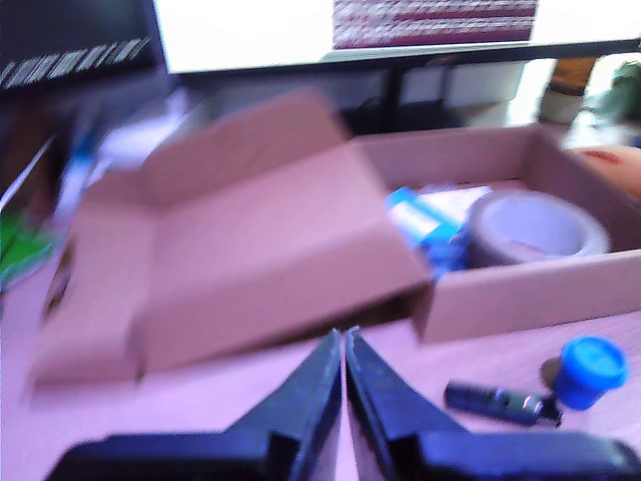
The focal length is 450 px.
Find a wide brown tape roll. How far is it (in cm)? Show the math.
Pixel: (536, 227)
Endpoints: (465, 231), (594, 218)
Size in pixels = sqrt((594 - 465)^2 + (231 - 218)^2) = 130 px
Actual size: about 10.8 cm
Depth = focal length * actual size / size in pixels = 450 * 10.8 / 130 = 37.4 cm
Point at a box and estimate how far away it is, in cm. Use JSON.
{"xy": [521, 291], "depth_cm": 31.0}
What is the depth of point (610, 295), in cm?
34.4
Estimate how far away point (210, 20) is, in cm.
39.7
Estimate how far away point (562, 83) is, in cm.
61.7
